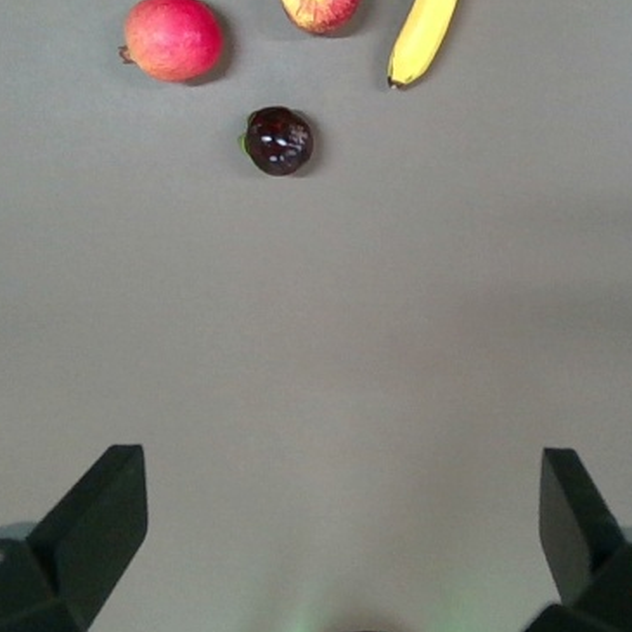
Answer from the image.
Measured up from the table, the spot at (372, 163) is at 0.0 inches.
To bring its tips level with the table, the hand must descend 18.8 inches.
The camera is 24.7 inches above the table.
